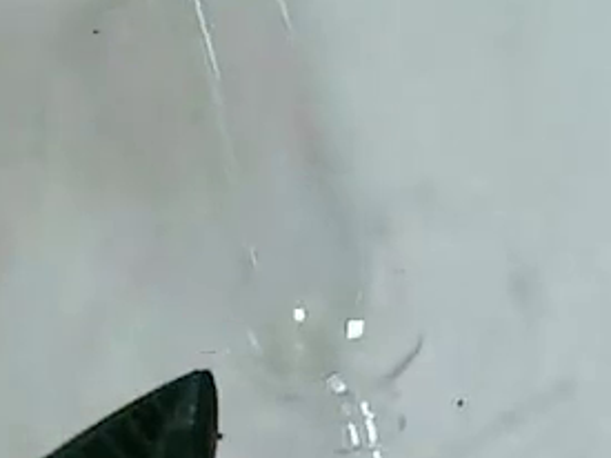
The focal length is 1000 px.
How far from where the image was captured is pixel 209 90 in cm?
21.7

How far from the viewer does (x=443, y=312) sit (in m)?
0.225

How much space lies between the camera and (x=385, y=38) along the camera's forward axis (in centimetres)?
21.9

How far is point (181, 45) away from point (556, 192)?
0.292 feet

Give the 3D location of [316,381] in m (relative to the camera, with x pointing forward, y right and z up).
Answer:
(0.224, 0.002, -0.034)

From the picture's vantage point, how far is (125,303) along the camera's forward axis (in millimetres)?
219

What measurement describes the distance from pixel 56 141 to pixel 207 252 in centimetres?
4.1

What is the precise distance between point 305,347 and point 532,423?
0.055 meters

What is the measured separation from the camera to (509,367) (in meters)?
0.227

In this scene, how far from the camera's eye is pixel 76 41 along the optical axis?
0.703 ft

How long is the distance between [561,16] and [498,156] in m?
0.033

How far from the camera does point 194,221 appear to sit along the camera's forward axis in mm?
219

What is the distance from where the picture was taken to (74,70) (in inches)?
8.45

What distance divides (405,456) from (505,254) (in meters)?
0.051

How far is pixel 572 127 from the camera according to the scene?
224mm

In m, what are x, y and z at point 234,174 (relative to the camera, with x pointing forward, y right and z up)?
(0.219, -0.016, 0.012)

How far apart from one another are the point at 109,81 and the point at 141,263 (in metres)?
0.040

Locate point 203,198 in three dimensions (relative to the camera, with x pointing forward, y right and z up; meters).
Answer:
(0.219, -0.022, 0.007)
